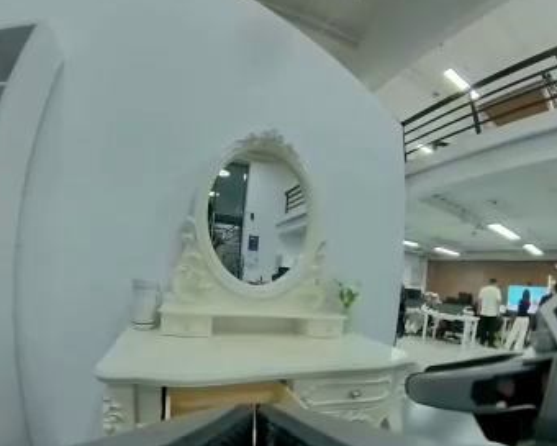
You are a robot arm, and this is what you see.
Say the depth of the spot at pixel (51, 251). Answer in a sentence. The spot at pixel (51, 251) sits about 28.1in away.
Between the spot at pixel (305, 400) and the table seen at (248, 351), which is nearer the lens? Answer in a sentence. That would be the spot at pixel (305, 400).
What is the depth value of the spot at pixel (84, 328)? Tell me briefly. Close to 27.8in.
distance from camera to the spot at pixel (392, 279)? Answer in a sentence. I'd say 52.6in.
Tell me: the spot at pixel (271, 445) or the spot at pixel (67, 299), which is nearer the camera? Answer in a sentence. The spot at pixel (271, 445) is closest.
